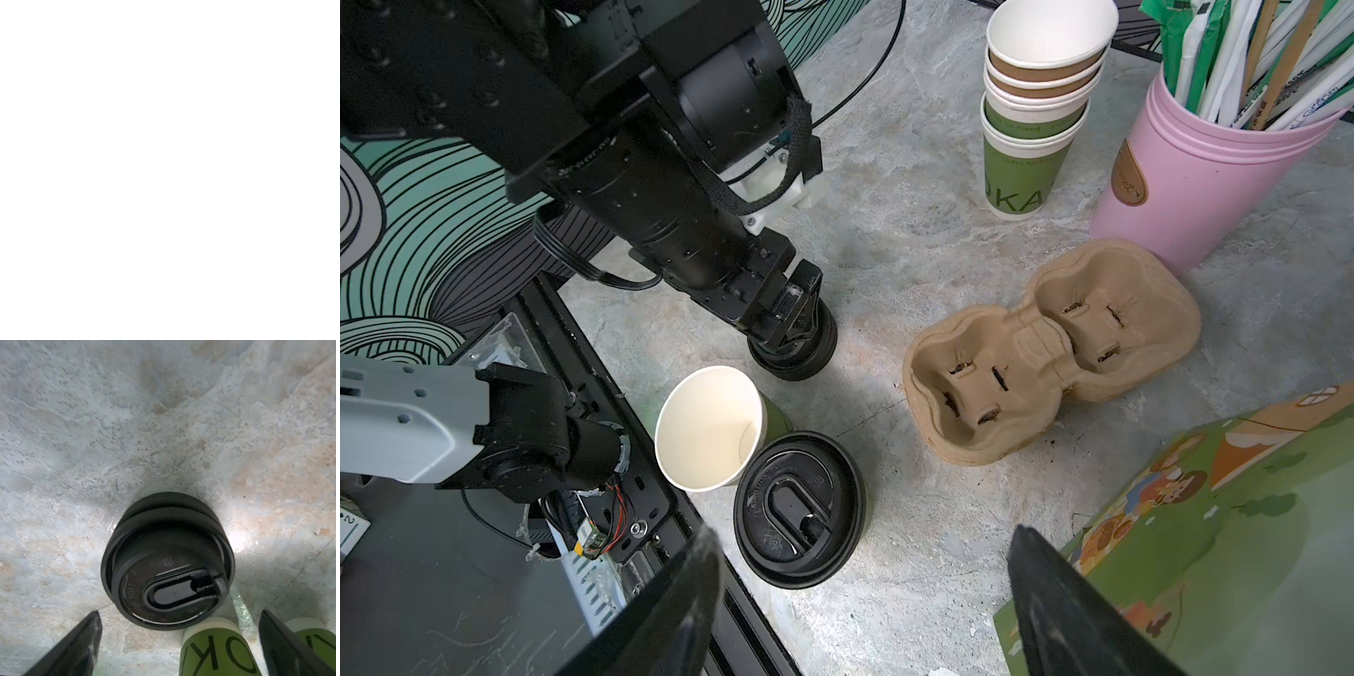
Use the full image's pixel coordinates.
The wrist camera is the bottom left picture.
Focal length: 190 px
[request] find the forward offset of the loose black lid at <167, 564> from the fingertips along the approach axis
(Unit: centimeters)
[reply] The fingertips would come level with the loose black lid at <167, 564> after a forward move of 2.2 cm.
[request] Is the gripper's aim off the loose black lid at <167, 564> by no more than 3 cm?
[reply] Yes
